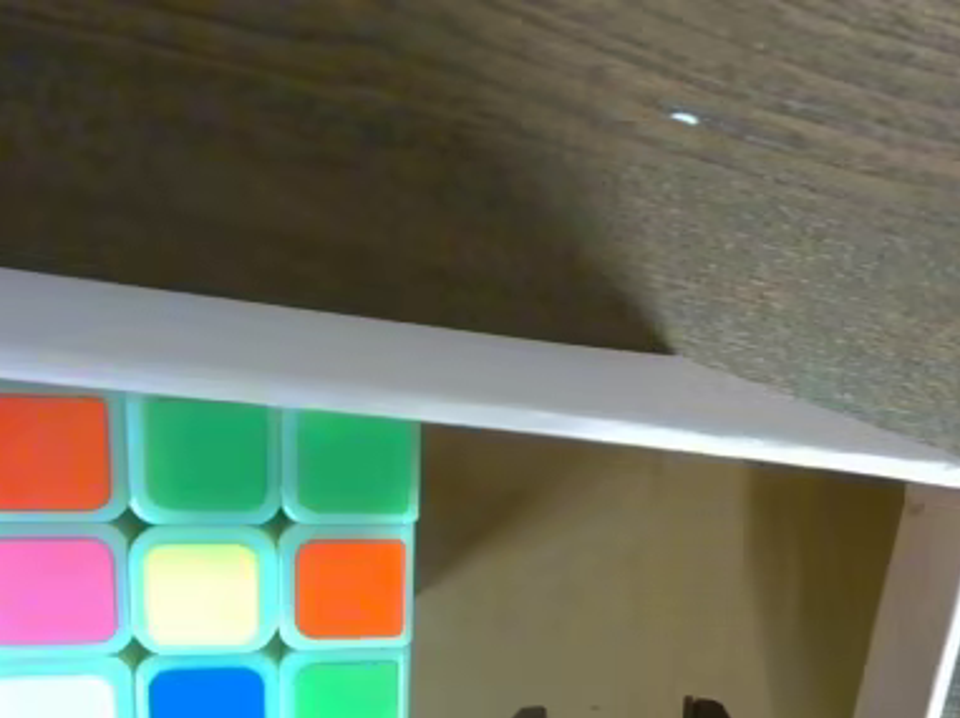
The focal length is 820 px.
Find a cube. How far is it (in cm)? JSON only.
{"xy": [202, 442], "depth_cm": 10.9}
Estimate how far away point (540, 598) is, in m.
0.19
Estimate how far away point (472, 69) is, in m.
0.16
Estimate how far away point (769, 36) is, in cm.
17.2
